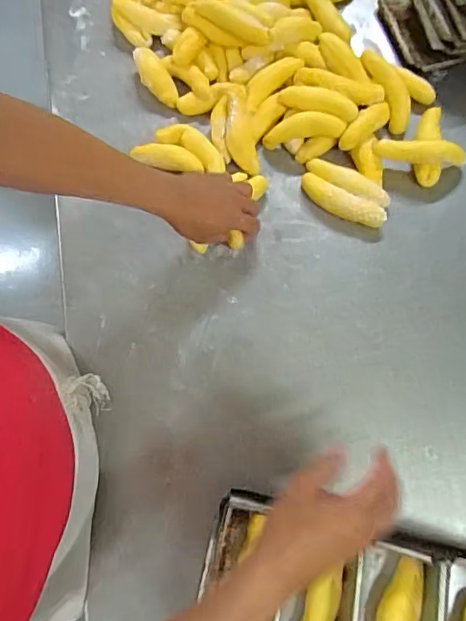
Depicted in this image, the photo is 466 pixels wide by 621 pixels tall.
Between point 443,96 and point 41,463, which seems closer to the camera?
point 41,463

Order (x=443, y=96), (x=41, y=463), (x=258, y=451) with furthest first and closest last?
(x=443, y=96)
(x=258, y=451)
(x=41, y=463)

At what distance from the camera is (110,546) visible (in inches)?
22.77

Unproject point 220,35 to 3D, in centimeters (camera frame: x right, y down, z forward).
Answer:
(-2.0, -42.5, 70.9)

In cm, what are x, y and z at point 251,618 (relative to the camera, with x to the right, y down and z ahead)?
(1.3, 23.3, 38.3)

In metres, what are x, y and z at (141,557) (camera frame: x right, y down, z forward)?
(-0.107, 0.284, 0.580)

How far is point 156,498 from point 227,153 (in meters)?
0.466

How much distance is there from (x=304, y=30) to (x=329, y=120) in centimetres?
16.6

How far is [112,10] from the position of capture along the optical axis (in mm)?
759

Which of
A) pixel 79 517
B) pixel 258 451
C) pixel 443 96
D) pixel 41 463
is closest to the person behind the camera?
pixel 41 463

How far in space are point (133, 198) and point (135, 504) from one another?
14.09 inches

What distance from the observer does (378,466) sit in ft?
1.499

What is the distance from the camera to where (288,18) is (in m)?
0.700

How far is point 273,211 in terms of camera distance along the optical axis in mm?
673

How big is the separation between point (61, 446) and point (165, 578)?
260 millimetres

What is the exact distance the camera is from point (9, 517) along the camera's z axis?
0.335 metres

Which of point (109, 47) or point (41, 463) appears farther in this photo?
point (109, 47)

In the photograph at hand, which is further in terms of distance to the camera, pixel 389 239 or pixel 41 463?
pixel 389 239

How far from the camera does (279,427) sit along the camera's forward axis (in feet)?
1.960

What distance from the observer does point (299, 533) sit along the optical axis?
408mm

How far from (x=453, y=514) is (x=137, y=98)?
720mm

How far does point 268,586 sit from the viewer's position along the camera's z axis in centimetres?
39.2

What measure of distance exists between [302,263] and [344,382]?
0.551ft
